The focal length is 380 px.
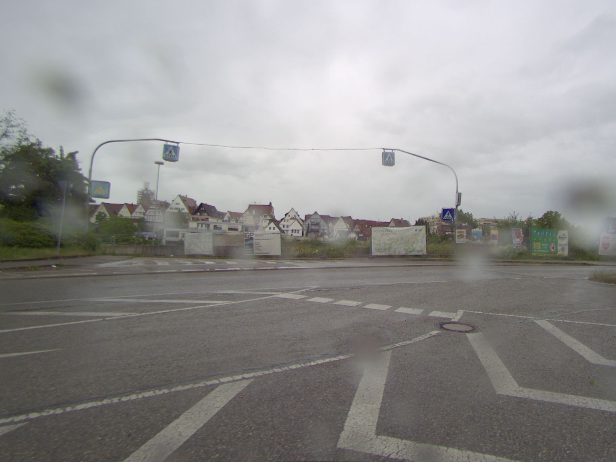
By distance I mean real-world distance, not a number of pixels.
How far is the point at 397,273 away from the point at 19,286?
1039cm

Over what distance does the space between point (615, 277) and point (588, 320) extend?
23.4ft

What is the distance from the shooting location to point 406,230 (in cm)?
2389

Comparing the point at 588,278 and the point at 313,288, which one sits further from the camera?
the point at 588,278

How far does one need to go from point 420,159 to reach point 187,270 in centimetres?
1683

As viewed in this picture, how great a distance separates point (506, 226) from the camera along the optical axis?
25512mm

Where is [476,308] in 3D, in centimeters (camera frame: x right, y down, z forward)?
(338, 148, 740)

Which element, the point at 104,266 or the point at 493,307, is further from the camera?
the point at 104,266

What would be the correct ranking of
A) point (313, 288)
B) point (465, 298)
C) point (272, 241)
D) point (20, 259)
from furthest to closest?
point (272, 241)
point (20, 259)
point (313, 288)
point (465, 298)

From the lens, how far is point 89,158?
1940 centimetres

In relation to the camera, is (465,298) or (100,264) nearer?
(465,298)

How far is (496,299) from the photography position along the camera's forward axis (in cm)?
828

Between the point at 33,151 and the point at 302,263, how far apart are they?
18.4 metres

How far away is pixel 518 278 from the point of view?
11.6 m

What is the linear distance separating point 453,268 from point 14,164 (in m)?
26.4

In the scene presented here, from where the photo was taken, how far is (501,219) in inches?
1050

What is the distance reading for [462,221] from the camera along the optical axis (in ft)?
77.0

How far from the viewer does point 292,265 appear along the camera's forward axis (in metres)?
14.6

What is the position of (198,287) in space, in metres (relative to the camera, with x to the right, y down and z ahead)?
(-2.64, 1.31, 9.35)

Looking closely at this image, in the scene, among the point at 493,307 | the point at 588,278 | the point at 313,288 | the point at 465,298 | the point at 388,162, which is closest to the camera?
the point at 493,307

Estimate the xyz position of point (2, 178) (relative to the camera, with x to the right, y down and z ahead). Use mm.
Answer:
(-17216, -2883, 22288)

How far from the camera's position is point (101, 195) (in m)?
19.6

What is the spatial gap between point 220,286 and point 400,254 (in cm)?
1669
